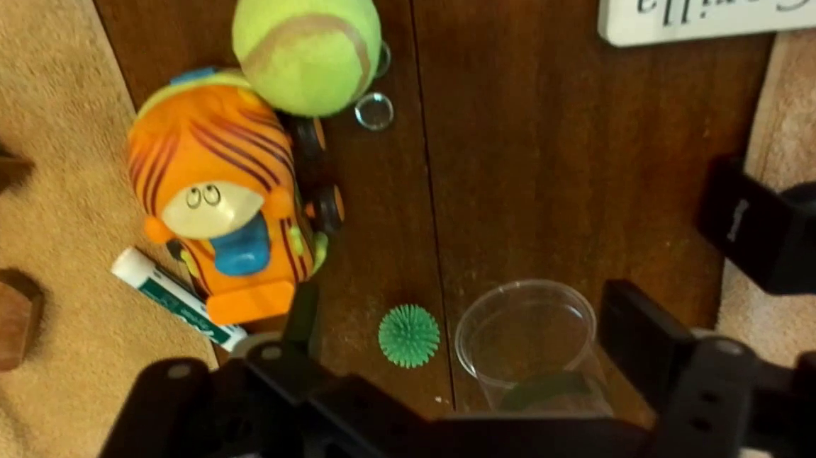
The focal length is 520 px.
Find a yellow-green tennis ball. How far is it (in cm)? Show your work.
Position in the image: (306, 46)
Edges: (231, 44), (383, 44)
Size in pixels = 383 - 231 = 152 px
Actual size ≈ 6.1 cm
Distance = focal length × actual size / size in pixels = 520 × 6.1 / 152 = 20.9 cm
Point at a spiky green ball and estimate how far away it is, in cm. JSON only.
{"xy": [409, 335], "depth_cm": 32.6}
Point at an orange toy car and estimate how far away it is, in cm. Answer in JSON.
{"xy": [205, 152], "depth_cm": 22.4}
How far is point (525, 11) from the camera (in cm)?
25.1
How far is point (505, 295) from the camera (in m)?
0.337
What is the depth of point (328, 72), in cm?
20.2
